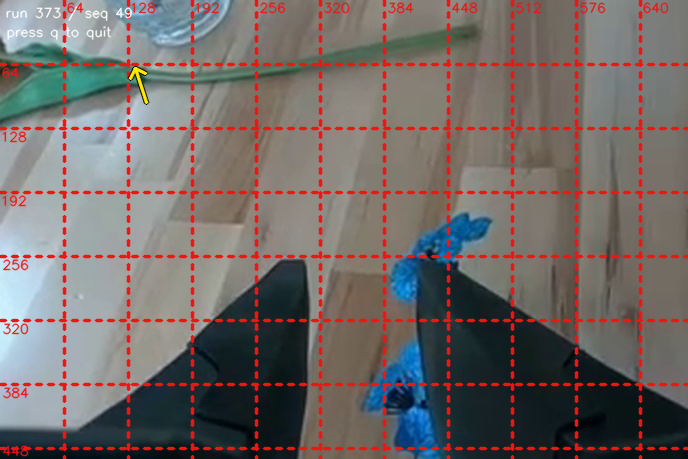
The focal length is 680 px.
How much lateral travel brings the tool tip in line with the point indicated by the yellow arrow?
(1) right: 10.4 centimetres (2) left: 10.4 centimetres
2
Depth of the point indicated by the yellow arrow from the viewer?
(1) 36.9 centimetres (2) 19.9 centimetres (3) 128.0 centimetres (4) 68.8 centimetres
1
